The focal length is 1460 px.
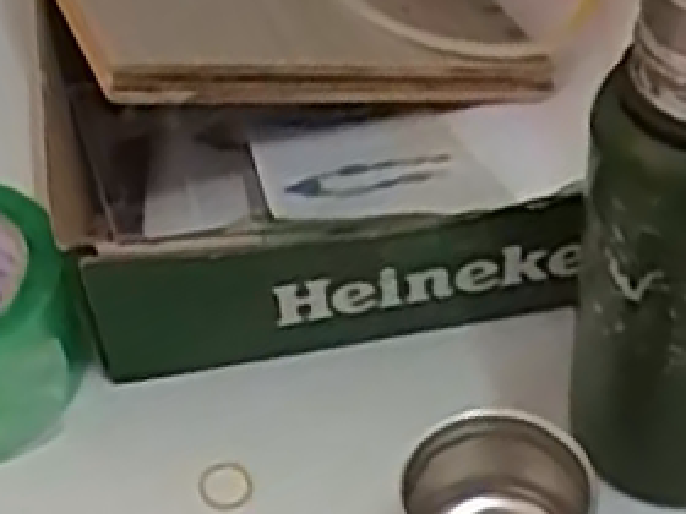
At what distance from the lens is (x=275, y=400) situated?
547 mm

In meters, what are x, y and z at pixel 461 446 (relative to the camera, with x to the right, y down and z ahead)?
(0.039, 0.062, 0.479)

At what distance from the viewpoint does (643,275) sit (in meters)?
0.438

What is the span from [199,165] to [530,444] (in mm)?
221

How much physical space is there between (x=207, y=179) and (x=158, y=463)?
128 millimetres

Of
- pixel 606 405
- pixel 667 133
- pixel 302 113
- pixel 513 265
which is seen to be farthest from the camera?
pixel 302 113

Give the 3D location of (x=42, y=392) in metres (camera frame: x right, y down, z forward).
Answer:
(-0.109, 0.049, 0.527)

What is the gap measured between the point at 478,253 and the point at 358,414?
0.245 feet

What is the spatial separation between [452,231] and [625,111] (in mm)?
114

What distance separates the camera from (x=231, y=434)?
0.536 meters

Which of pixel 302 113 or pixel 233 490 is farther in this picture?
pixel 302 113

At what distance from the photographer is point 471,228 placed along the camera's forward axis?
52.9 cm

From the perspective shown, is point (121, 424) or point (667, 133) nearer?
point (667, 133)

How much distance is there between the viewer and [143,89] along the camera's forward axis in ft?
1.839

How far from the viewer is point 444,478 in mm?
486

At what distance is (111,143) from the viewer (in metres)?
0.714

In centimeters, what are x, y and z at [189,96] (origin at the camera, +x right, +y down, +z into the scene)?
(-6.0, -6.3, 57.4)

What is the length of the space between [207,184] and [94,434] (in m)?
0.116

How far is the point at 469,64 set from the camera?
2.035 feet

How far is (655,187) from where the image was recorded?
0.425m

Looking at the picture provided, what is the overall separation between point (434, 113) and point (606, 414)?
0.191 meters

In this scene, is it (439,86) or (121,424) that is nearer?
(121,424)

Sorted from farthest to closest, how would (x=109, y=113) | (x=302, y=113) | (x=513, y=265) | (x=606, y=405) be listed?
(x=109, y=113), (x=302, y=113), (x=513, y=265), (x=606, y=405)
